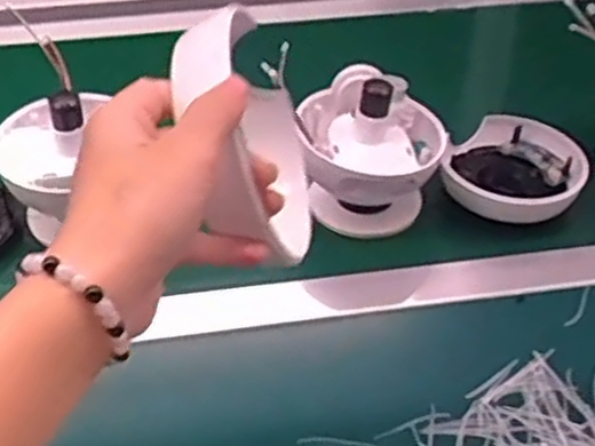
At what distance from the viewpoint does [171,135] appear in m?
0.303

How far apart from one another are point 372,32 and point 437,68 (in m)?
0.088

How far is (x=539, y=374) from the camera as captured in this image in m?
0.581

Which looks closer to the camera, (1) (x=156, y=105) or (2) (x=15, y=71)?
(1) (x=156, y=105)

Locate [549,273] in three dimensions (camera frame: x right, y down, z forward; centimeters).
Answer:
(19.7, 4.0, 66.6)

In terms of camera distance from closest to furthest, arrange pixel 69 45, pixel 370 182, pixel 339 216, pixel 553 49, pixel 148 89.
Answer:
1. pixel 148 89
2. pixel 370 182
3. pixel 339 216
4. pixel 553 49
5. pixel 69 45

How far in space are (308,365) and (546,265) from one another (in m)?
0.214

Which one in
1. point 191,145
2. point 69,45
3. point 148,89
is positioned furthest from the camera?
point 69,45

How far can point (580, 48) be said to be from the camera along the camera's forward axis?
81.0cm

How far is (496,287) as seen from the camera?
25.49 inches

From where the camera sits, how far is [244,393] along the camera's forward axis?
0.591 metres

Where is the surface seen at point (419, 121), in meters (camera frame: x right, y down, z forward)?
(0.101, -0.084, 0.701)

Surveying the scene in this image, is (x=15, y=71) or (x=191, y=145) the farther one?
(x=15, y=71)

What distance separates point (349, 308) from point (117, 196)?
36.7 cm

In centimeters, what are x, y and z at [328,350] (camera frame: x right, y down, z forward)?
(2.2, 9.1, 60.2)

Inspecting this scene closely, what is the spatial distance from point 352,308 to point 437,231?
4.39 inches

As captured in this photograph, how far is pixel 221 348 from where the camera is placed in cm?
59.1

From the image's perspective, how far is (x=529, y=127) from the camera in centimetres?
75.9

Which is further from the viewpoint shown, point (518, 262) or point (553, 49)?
point (553, 49)

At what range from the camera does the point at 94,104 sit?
2.220 ft

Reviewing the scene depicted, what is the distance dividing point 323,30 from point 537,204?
1.386 feet

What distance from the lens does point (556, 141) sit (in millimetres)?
754

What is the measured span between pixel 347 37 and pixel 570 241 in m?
0.429
